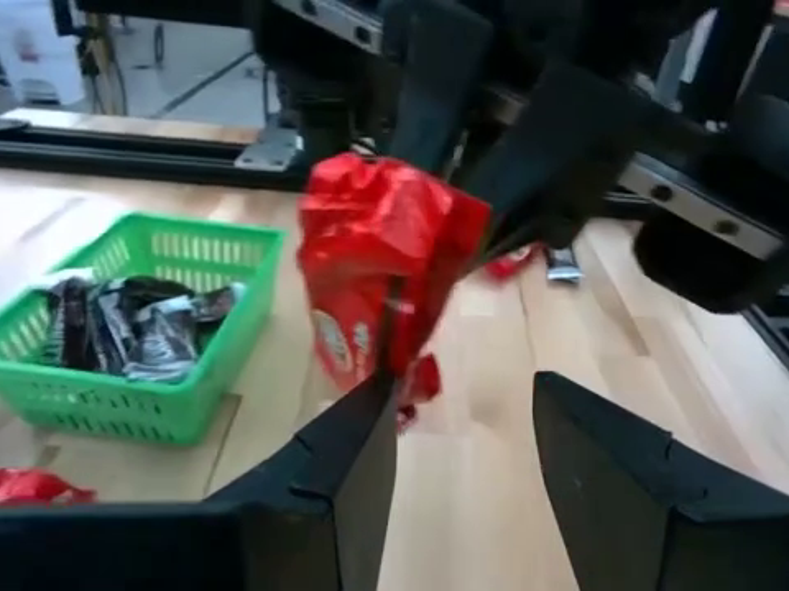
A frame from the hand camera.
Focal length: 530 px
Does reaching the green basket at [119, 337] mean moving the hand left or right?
Left.
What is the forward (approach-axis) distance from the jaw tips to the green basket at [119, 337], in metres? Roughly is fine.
About 0.15 m.
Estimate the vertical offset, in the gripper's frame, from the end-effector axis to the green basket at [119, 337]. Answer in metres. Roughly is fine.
Down 0.05 m.
